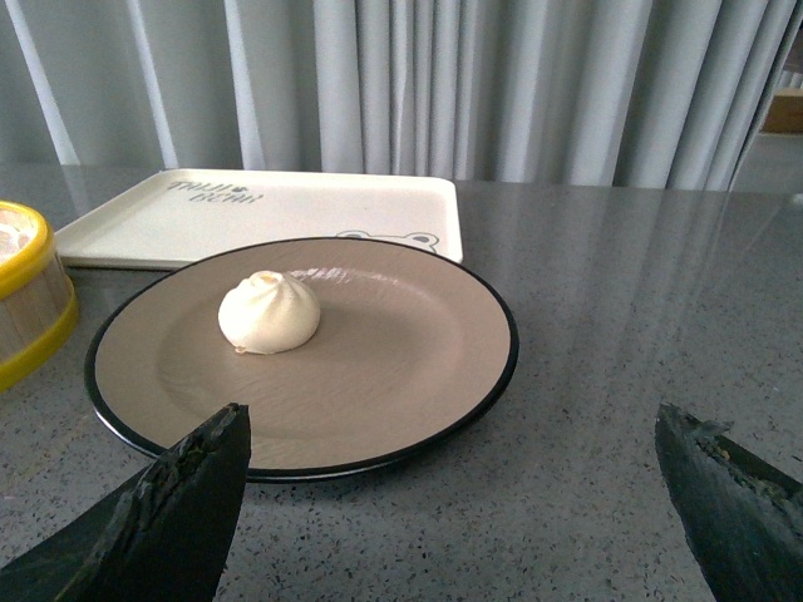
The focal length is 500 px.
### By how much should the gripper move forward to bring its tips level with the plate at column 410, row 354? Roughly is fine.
Approx. 16 cm.

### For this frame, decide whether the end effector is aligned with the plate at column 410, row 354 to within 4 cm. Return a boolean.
False

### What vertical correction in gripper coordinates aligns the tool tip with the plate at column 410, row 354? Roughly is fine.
10 cm down.

